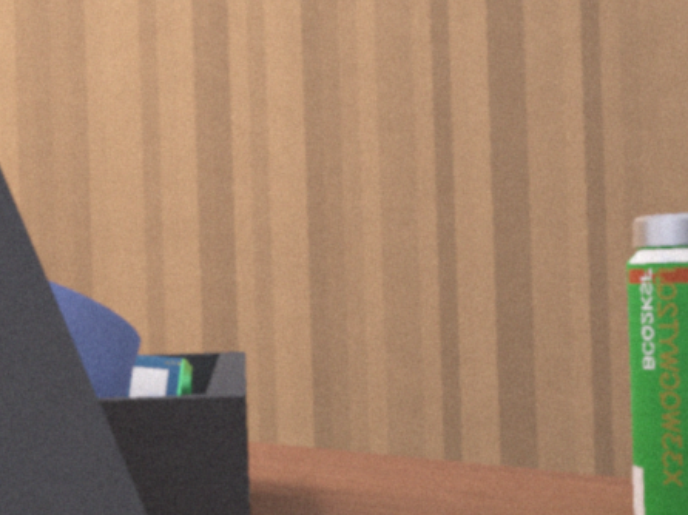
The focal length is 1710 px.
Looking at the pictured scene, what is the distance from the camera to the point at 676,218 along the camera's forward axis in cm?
72.9

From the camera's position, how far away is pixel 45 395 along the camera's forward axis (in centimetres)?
49.3

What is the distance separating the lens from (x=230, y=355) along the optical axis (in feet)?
2.984

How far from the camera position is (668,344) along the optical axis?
2.389ft

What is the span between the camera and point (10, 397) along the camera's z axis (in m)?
0.480

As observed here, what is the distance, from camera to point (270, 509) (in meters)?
0.851

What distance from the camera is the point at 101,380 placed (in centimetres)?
66.7

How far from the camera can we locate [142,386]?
819 mm

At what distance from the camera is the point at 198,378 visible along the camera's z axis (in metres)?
0.942
